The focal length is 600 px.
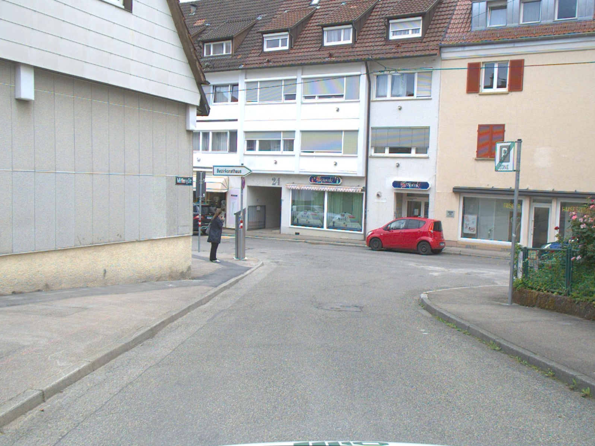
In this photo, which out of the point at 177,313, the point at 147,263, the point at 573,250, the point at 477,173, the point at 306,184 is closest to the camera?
the point at 177,313

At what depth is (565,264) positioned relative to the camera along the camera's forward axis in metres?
10.8

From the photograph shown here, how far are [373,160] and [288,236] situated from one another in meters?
6.69

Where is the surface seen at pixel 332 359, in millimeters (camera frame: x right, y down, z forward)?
(400, 1494, 6914)

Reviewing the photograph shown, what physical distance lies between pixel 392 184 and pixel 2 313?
81.0ft

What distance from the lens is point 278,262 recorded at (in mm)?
22646

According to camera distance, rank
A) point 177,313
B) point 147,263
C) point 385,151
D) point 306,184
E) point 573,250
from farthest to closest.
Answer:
point 306,184
point 385,151
point 147,263
point 573,250
point 177,313

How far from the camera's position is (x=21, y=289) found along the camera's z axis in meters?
9.72

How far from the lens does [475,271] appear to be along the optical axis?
20.9 meters

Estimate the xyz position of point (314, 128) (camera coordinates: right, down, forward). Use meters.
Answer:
(0.93, -4.94, 33.05)

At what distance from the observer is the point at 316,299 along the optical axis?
40.7ft

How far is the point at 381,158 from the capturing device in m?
31.3

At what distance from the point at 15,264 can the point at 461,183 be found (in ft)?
76.2

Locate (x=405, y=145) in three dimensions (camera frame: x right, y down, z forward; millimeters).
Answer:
(5530, -3778, 30665)

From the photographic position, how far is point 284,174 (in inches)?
1350

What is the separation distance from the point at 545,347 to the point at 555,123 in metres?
21.7

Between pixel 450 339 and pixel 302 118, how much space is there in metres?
26.0

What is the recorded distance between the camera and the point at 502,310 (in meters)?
10.8

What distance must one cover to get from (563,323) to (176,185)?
319 inches

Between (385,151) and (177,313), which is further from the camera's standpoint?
(385,151)

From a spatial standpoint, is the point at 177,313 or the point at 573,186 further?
the point at 573,186

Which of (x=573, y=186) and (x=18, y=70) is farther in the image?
(x=573, y=186)

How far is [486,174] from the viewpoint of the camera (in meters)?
28.4
